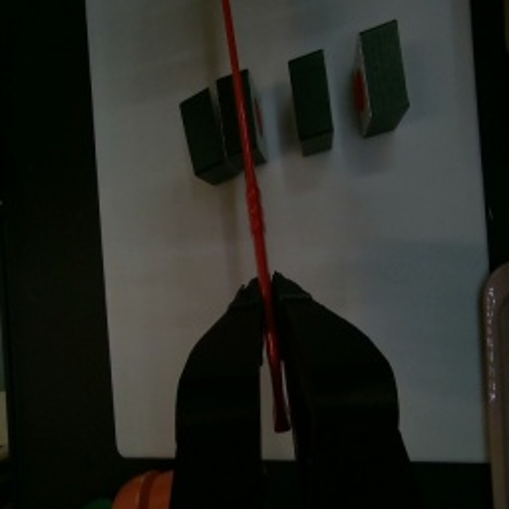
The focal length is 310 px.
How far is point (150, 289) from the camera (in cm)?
22.4
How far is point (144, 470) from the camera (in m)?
0.225
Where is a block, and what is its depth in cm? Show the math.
Location: (309, 72)
Edges: (295, 104), (329, 100)
Size in the image = sqrt((329 - 295)^2 + (104 - 100)^2) = 34 px
Actual size: about 1.8 cm
Distance = focal length * actual size / size in the image = 310 * 1.8 / 34 = 16.4 cm
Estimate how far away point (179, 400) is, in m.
0.071
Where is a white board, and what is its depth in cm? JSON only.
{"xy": [386, 231], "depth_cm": 19.0}
